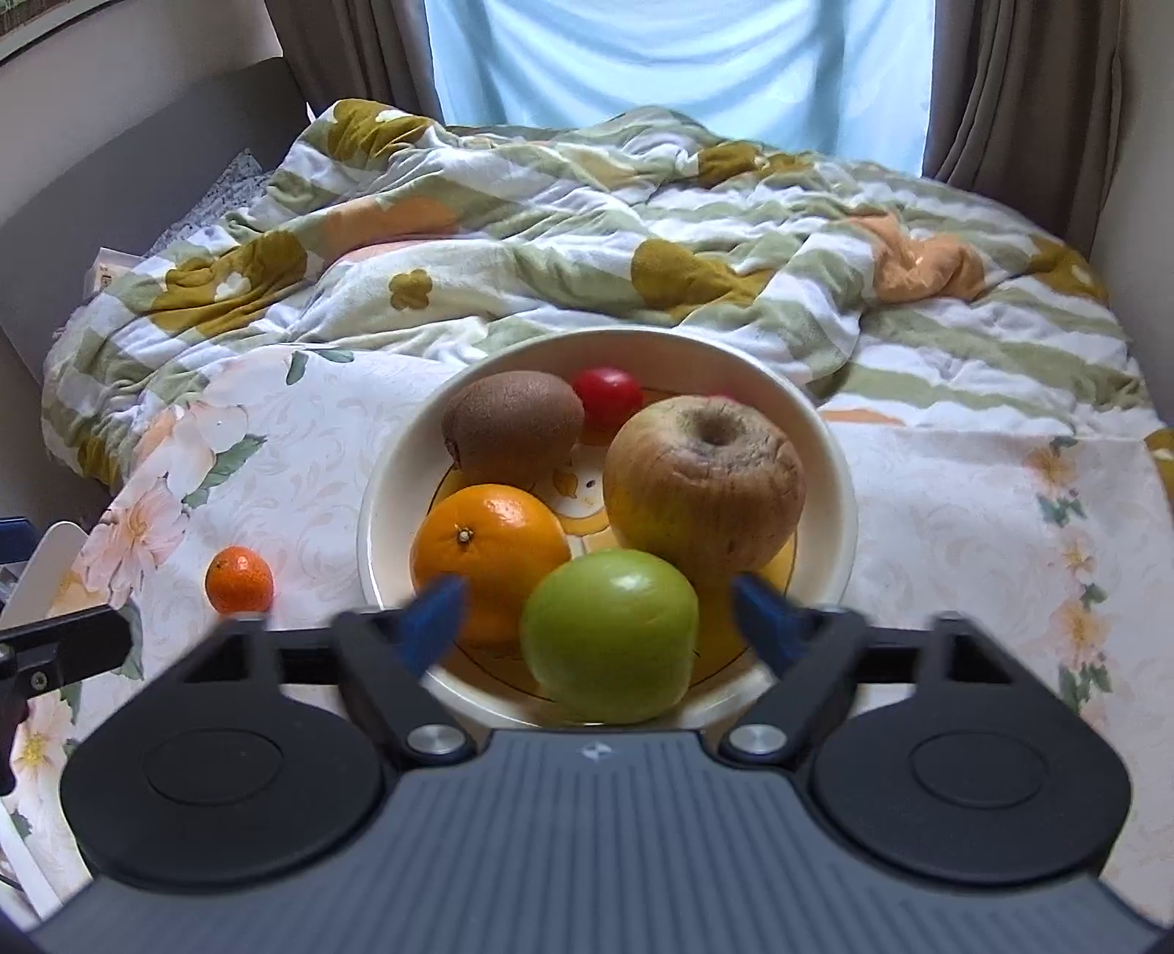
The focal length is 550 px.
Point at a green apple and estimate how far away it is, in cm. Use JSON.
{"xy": [611, 635], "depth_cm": 14.3}
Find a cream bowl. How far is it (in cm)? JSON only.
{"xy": [382, 529], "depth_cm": 21.2}
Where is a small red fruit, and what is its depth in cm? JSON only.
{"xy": [607, 397], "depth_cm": 25.1}
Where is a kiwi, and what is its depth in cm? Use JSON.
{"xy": [514, 426], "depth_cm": 22.8}
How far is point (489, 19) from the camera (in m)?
1.12
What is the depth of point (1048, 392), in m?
0.48
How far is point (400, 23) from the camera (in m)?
1.00
